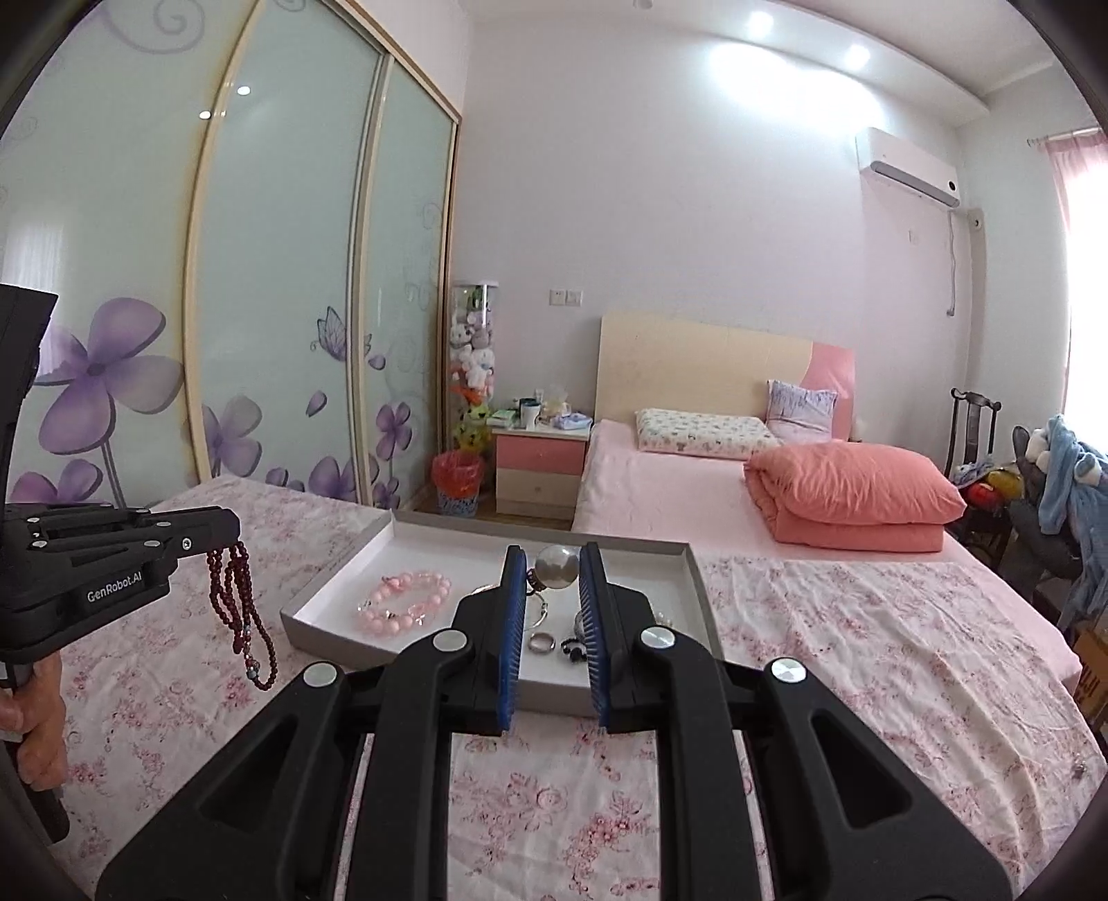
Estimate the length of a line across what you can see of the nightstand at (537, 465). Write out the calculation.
True size ~ 46.0 cm
Edge pixels: (532, 516), (542, 424)
Size in pixels = sqrt((542 - 532)**2 + (516 - 424)**2) = 93 px
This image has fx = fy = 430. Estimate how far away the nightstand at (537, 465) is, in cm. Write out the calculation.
Distance = focal length * true size / size in pixels = 430 * 46.0 / 93 = 212.7 cm
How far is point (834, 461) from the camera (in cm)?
107.3
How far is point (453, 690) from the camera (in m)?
0.065
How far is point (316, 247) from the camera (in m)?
1.175
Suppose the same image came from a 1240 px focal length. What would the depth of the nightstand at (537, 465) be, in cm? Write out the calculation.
Distance = focal length * true size / size in pixels = 1240 * 46.0 / 93 = 613.3 cm
